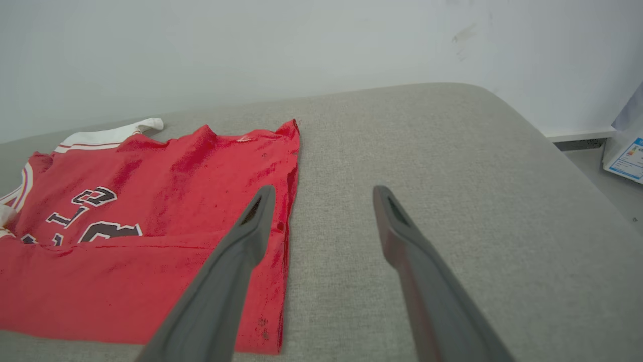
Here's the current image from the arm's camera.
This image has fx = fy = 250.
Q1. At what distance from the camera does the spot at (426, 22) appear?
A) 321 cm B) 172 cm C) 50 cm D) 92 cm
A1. C) 50 cm

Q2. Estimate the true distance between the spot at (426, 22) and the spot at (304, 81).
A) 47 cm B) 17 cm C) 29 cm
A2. C) 29 cm

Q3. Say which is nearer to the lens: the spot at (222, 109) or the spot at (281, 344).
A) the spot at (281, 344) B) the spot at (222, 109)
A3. A) the spot at (281, 344)

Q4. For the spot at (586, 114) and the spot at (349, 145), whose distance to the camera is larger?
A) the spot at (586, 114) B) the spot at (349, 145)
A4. A) the spot at (586, 114)

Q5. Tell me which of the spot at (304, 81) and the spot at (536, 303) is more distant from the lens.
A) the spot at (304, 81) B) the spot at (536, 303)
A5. A) the spot at (304, 81)

